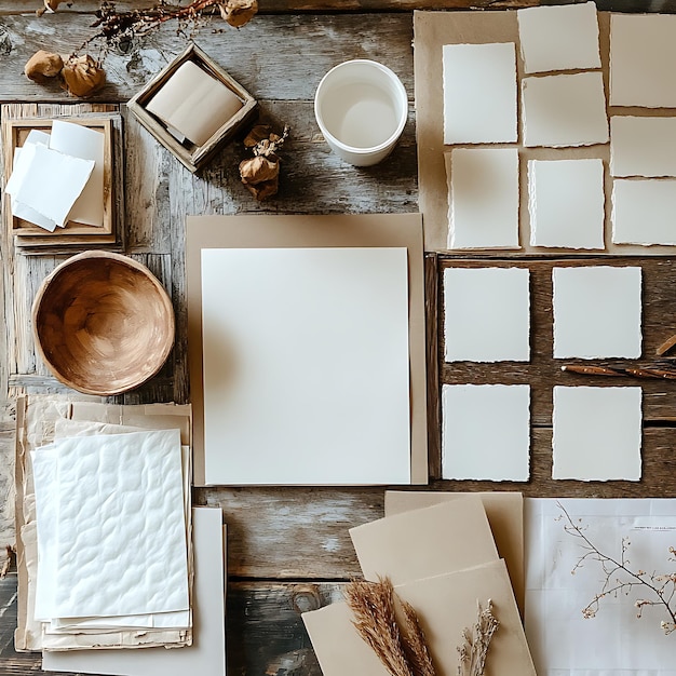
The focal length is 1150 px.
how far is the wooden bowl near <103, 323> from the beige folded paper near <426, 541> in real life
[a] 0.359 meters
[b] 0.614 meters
a
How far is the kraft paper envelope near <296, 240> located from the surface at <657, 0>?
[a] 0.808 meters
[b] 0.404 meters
b
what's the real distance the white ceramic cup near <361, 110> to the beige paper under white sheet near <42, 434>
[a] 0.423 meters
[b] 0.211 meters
a
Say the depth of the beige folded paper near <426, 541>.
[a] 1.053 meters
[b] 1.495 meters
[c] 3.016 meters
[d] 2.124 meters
a
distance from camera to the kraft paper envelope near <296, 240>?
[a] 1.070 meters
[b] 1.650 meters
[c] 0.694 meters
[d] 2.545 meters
a
